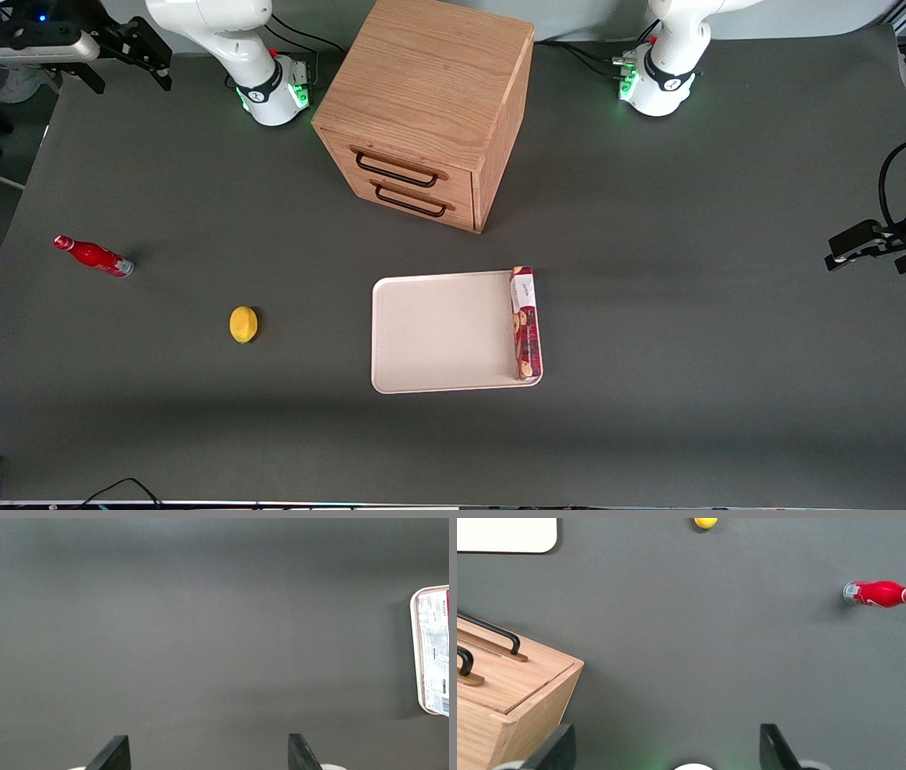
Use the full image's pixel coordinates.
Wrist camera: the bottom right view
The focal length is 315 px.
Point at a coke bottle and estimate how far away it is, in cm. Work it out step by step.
Pixel: (884, 595)
Endpoints: (884, 581), (884, 607)
Size in pixels = 607 − 581 = 26 px
True size ≈ 4.8 cm
Depth = focal length × true size ÷ size in pixels = 315 × 4.8 ÷ 26 = 58.2 cm
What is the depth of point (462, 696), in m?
0.351
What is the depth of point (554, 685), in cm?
49.0
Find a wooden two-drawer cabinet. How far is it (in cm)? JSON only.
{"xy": [485, 695], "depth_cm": 37.4}
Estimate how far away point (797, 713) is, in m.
0.712
